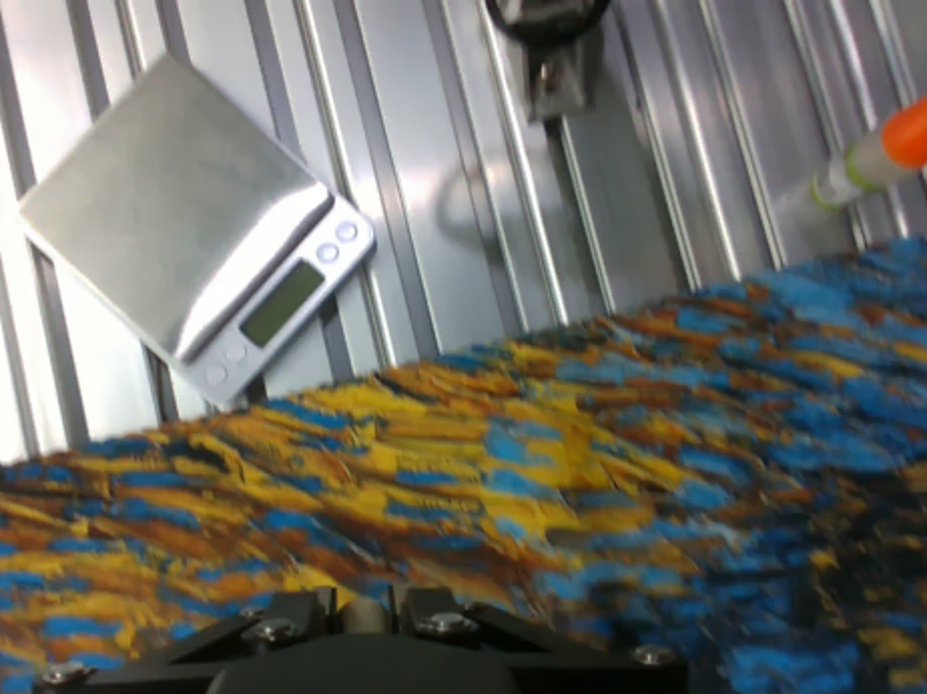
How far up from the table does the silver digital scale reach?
18 millimetres.
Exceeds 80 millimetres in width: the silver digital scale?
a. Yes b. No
a
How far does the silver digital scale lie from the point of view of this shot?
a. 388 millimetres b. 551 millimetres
a
